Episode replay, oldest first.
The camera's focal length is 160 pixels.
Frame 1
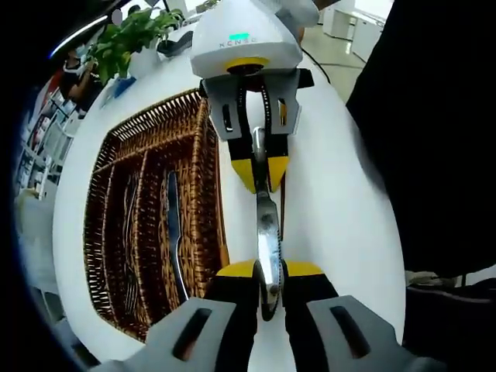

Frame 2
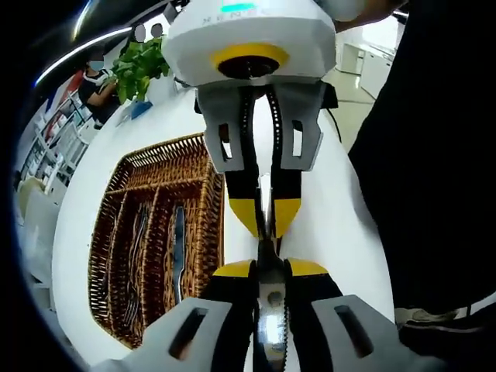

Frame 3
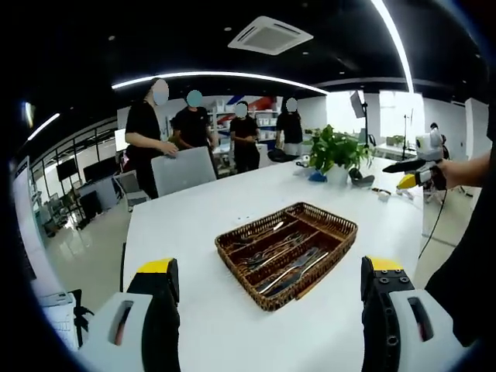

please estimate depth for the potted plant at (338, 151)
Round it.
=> Roughly 29 inches.
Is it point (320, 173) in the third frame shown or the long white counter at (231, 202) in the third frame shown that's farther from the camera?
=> Point (320, 173) in the third frame shown, by depth.
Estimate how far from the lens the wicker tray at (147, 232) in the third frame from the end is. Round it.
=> Its depth is about 6 inches.
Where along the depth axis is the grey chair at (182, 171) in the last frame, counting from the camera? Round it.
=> That's 41 inches.
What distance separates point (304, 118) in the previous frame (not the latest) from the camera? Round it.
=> It's about 4 inches away.
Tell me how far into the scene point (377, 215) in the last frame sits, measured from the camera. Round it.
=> Point (377, 215) in the last frame sits about 21 inches away.
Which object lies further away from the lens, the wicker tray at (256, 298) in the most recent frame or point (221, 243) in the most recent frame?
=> I'd go with point (221, 243) in the most recent frame.
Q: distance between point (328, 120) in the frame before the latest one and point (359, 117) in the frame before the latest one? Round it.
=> Approximately 63 inches.
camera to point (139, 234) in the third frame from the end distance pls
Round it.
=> The camera is 6 inches from point (139, 234) in the third frame from the end.
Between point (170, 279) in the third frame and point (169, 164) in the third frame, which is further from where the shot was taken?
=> Point (169, 164) in the third frame lies farther out.
